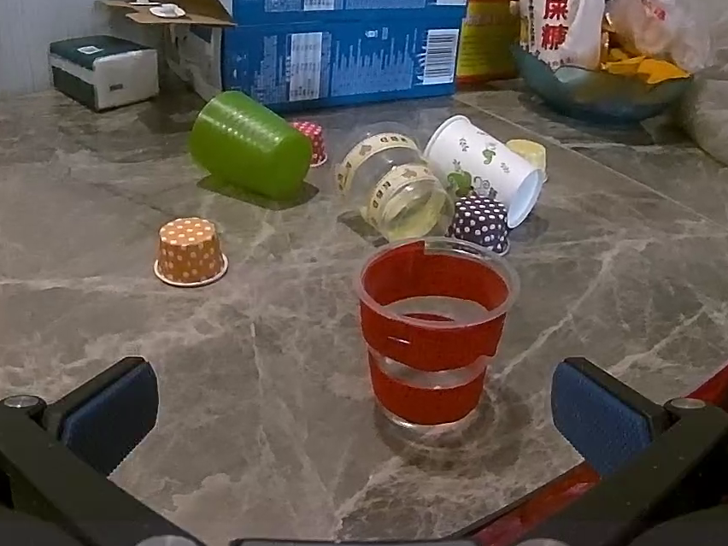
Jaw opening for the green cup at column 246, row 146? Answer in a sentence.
The physical width of the green cup at column 246, row 146 comes out to 6.4cm.

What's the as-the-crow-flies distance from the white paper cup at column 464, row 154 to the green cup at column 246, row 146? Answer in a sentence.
Measured point to point, the white paper cup at column 464, row 154 and the green cup at column 246, row 146 are 16.4cm apart.

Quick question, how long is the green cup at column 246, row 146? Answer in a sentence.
At its longest, the green cup at column 246, row 146 measures roughly 9.8cm.

